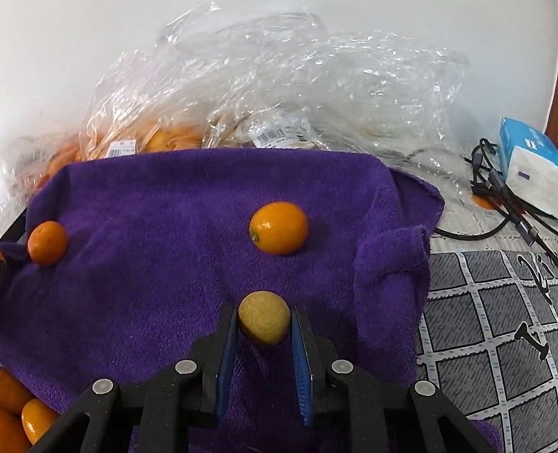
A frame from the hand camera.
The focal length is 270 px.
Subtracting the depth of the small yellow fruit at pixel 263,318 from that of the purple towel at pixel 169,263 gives 7 centimetres.
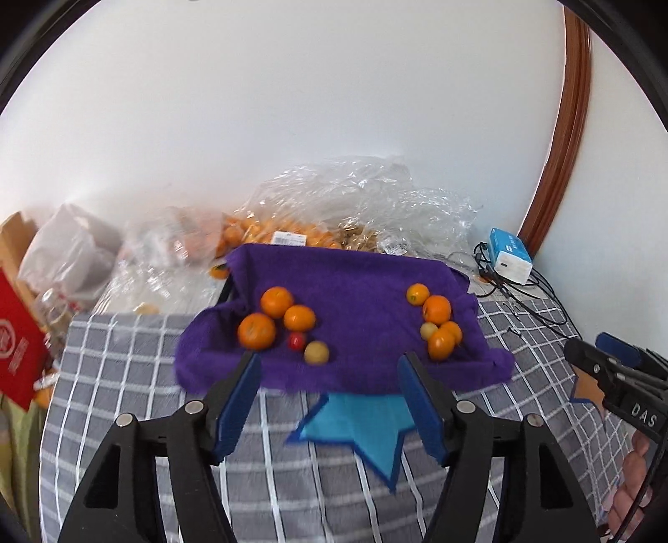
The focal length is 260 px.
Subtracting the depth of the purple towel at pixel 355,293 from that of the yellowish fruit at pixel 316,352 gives -11 centimetres.
